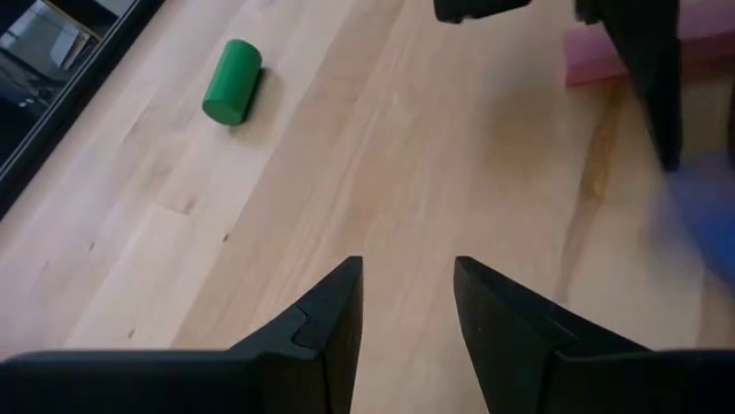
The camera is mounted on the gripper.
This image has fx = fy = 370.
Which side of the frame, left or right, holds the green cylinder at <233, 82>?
left
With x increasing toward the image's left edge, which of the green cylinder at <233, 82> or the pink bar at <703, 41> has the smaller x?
the pink bar
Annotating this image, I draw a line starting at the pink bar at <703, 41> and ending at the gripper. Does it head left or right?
left
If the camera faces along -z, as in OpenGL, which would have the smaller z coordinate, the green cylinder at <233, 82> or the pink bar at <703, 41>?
the green cylinder
